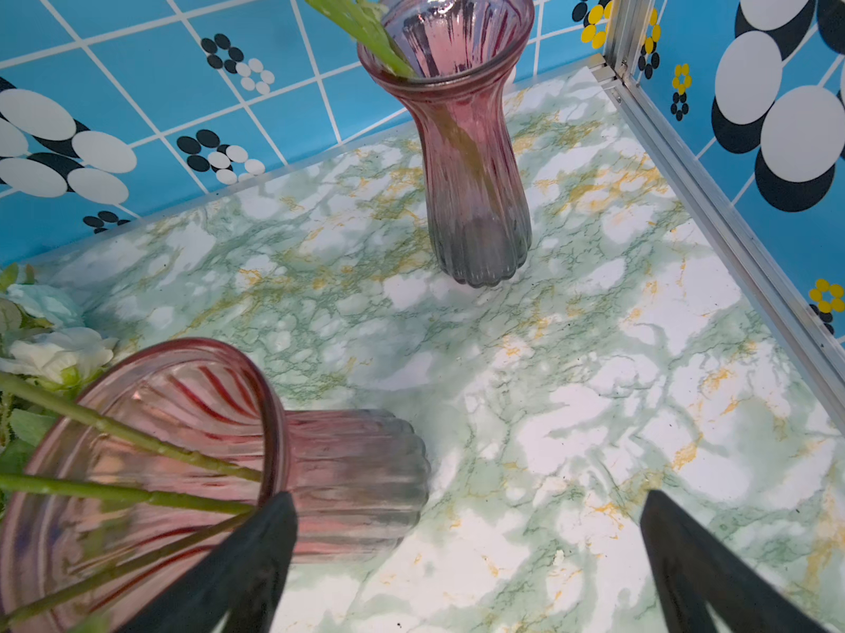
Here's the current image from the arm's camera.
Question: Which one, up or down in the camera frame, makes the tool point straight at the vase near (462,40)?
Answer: Up.

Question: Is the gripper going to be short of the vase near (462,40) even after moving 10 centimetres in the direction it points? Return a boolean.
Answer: True

